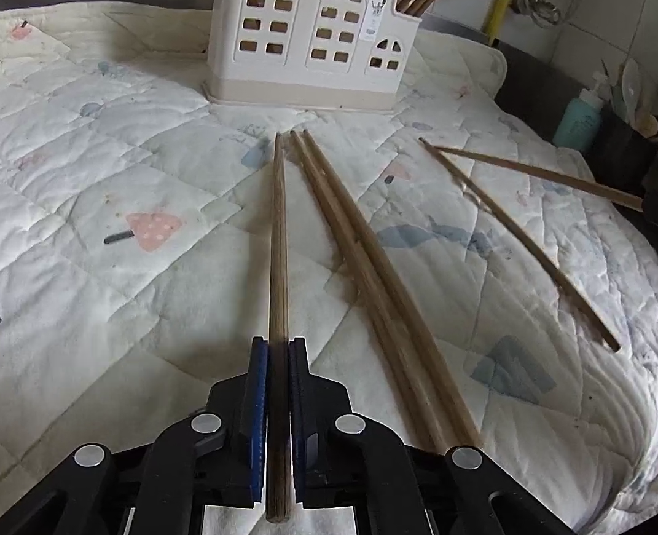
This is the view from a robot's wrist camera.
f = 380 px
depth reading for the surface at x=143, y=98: 267 mm
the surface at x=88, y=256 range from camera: 143 mm
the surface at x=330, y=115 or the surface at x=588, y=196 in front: the surface at x=330, y=115
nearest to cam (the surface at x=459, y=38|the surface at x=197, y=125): the surface at x=197, y=125
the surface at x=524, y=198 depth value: 308 mm
